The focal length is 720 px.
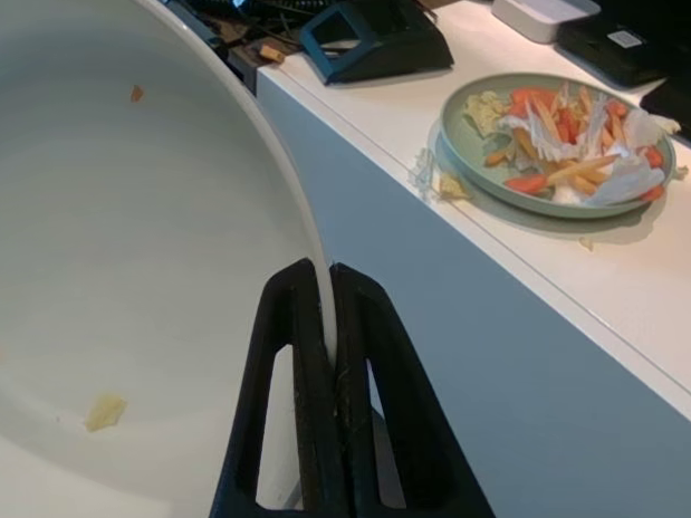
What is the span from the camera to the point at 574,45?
0.82 metres

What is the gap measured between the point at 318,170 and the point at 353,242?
0.08 metres

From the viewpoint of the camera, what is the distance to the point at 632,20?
845mm

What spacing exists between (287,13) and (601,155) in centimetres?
36.2

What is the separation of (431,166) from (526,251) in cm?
12.0

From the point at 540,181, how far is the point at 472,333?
0.14 m

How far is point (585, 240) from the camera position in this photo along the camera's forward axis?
1.981 ft

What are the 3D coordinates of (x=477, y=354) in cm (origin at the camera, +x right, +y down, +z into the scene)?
(11.2, 8.5, 63.8)

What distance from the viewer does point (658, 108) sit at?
0.74 m

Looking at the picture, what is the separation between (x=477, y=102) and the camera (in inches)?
27.79

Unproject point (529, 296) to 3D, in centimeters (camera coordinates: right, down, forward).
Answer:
(13.7, 3.0, 56.3)

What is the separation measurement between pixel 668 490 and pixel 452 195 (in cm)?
27.6

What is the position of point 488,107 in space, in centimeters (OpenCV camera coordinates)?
(13.0, -14.0, 70.6)

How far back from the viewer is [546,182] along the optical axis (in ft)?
2.04

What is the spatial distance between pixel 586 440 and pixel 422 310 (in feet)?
0.60

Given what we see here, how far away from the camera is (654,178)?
0.60 meters

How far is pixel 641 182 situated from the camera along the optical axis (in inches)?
23.38

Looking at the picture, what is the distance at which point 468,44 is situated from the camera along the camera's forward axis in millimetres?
819
